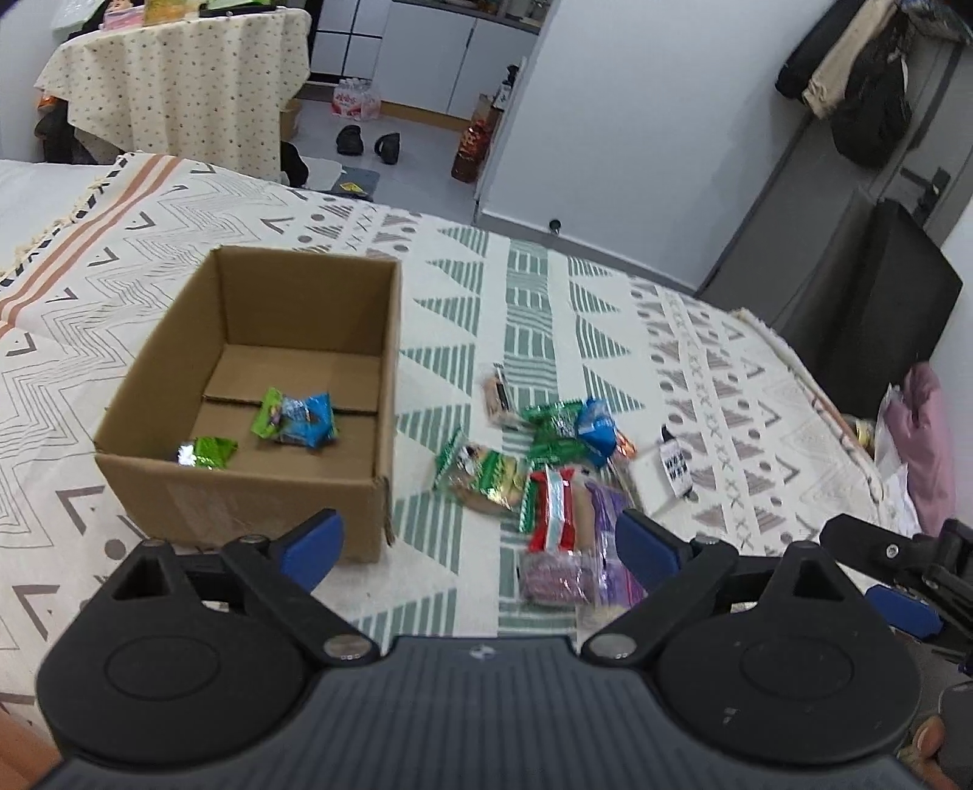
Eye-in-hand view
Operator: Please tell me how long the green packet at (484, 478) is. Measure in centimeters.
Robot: 6.8 cm
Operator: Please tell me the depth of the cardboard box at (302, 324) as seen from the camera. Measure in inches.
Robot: 13.7 in
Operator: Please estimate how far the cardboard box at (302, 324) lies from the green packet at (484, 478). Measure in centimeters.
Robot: 19.3 cm
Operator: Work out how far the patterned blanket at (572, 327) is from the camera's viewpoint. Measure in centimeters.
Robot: 50.3 cm
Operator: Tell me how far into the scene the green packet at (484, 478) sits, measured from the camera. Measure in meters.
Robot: 0.316 m
